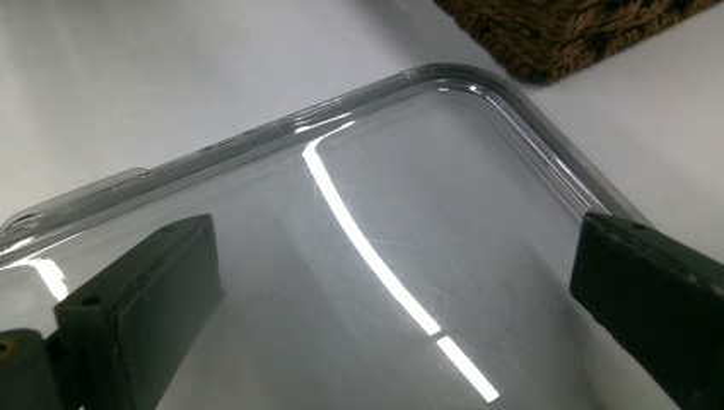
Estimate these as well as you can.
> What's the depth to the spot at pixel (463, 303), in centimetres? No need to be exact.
10 cm
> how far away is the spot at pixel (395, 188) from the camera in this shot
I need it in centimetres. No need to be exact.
12 cm
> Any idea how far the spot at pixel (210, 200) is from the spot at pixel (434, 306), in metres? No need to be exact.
0.08 m
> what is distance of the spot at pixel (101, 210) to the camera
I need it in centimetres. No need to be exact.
11 cm
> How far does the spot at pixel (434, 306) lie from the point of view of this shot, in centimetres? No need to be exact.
10 cm
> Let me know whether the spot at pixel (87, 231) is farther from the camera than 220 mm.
no
